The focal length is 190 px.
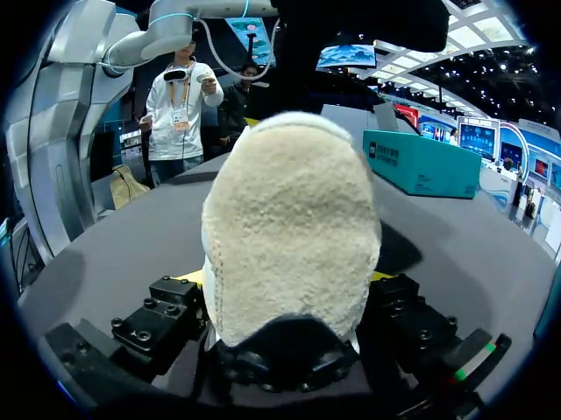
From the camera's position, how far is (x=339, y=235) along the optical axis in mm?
56

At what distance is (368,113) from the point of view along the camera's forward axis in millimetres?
2235

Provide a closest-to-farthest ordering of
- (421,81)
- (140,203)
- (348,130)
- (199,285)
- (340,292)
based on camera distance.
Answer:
1. (340,292)
2. (199,285)
3. (140,203)
4. (348,130)
5. (421,81)

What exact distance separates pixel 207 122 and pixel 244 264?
2813mm

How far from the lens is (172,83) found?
2.833ft

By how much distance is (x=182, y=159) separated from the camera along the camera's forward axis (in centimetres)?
106.0

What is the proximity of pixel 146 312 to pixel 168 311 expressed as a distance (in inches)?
0.42

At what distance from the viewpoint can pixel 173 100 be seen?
912 millimetres

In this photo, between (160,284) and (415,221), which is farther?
(415,221)

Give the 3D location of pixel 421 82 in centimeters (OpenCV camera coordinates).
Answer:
(418.4, -366.0, 361.6)

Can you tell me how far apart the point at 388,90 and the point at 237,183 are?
583.2 cm

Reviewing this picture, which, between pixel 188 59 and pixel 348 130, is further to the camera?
pixel 348 130

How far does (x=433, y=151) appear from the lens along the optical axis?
0.312m

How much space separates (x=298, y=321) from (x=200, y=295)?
0.177ft

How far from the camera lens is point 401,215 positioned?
0.265 metres

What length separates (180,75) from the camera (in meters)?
0.863

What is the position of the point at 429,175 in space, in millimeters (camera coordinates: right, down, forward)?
(342, -62, 335)

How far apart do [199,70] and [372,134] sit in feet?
3.940

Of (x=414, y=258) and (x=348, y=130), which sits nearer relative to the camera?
(x=414, y=258)

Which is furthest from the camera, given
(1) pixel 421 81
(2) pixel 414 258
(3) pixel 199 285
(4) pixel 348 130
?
(1) pixel 421 81

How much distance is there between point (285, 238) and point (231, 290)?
26 millimetres

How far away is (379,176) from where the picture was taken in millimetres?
518

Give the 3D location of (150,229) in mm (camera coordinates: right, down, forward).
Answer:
(-190, 39, 211)
